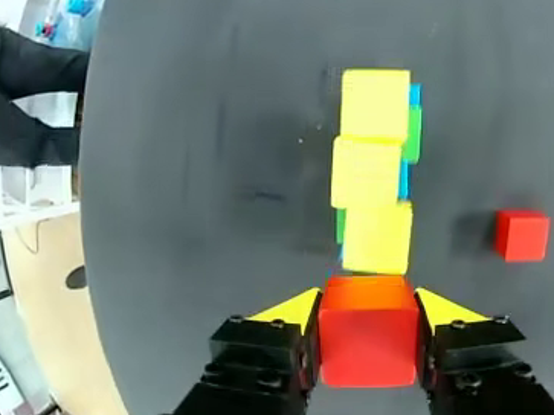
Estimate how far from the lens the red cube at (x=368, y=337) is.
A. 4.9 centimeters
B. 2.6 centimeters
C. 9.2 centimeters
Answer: C
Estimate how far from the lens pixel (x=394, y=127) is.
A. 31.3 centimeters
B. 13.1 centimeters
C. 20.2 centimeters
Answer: B
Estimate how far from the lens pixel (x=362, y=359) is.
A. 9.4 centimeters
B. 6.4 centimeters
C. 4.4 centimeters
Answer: A
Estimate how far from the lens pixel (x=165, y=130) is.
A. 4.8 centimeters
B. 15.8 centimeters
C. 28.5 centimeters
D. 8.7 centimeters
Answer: C
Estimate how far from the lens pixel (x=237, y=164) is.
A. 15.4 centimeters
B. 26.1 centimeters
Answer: B
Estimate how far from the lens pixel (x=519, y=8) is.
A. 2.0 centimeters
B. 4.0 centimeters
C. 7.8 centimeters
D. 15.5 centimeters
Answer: D
